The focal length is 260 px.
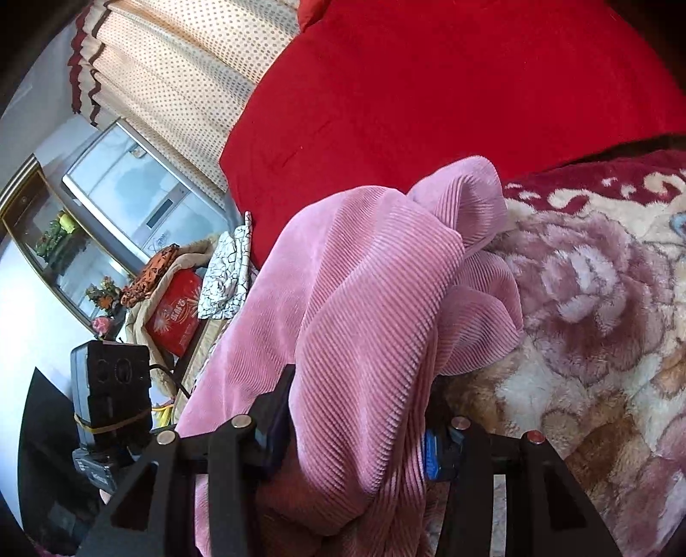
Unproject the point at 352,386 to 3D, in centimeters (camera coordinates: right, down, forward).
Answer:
(0.1, 2.5, 7.3)

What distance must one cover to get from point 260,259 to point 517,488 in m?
0.831

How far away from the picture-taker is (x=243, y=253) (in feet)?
2.593

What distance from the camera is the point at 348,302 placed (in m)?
0.082

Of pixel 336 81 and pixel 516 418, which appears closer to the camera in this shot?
pixel 516 418

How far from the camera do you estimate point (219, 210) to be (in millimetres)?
1267

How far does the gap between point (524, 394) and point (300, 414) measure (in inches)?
4.29

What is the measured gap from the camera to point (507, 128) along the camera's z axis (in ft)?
0.729

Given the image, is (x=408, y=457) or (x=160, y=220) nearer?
(x=408, y=457)

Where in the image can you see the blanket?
[600,300]

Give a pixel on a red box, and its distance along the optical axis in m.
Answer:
(176, 313), 0.799 m

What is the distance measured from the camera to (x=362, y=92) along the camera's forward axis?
345 millimetres

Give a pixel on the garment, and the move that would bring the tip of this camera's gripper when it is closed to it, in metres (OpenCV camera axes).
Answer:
(356, 309), offset (0.002, -0.034, -0.049)

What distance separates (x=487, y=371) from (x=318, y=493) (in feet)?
0.344

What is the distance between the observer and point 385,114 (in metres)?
0.338

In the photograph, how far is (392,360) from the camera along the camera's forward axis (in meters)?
0.071

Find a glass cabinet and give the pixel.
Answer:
[129, 202]

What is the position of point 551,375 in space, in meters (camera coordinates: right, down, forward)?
(0.104, 0.038, 0.100)

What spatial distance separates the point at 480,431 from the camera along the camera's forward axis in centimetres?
6.6

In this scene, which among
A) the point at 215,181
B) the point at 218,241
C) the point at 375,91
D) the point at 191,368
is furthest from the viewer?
the point at 215,181

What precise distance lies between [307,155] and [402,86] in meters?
0.266
